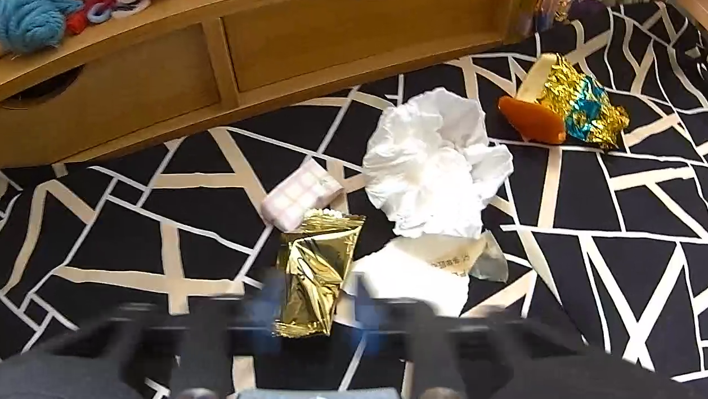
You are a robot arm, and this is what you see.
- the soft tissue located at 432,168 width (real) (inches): 3
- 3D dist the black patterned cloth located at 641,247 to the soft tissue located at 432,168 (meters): 0.14
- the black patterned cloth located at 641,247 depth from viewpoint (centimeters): 19
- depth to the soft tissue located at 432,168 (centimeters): 20
